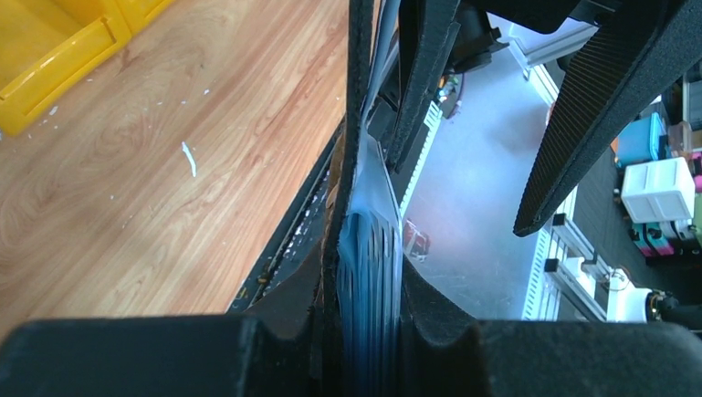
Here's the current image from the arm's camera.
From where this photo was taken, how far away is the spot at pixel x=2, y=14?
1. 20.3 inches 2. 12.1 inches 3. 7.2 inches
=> 2
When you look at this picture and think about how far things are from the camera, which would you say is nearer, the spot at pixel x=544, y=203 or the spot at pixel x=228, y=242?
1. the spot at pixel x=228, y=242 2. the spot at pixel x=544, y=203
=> 2
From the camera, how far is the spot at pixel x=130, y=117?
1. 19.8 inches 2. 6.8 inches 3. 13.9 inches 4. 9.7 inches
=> 3
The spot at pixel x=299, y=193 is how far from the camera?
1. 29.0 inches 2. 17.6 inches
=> 2
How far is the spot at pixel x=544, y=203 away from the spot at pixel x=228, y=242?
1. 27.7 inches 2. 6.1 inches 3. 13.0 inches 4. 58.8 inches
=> 3
